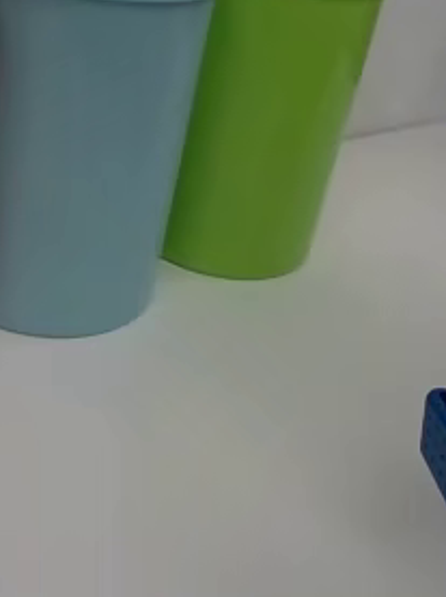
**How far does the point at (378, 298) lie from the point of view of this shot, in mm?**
653 millimeters.

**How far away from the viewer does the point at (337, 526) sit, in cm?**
45.0 centimeters.

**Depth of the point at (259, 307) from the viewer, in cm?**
61.7 centimeters.

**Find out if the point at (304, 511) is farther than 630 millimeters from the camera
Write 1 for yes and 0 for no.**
0

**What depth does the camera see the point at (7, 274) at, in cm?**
51.4 centimeters.

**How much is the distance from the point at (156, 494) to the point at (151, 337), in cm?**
14.1 centimeters.

